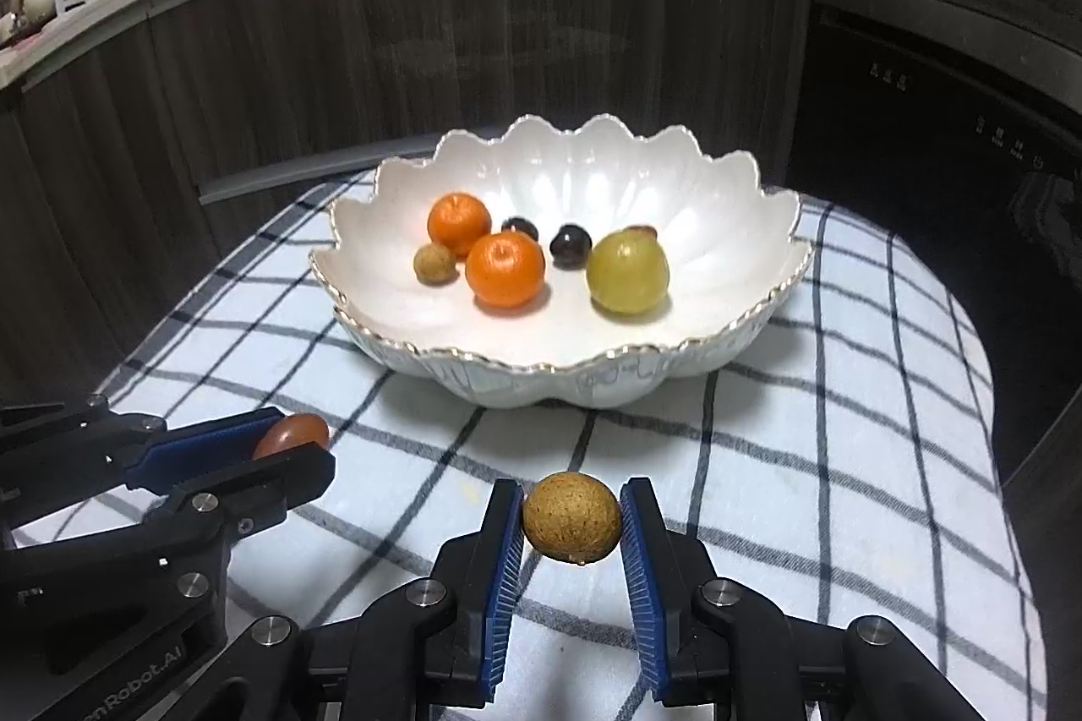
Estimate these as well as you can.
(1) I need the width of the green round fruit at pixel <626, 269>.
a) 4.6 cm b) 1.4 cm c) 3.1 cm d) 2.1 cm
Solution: a
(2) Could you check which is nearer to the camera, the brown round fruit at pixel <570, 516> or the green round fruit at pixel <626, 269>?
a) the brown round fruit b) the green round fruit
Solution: a
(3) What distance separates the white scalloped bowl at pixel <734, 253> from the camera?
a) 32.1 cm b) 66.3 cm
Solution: a
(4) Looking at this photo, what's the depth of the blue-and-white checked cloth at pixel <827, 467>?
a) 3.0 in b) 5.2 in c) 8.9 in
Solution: c
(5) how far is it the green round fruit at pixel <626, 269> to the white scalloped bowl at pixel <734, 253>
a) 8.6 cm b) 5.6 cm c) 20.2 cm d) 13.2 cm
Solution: a
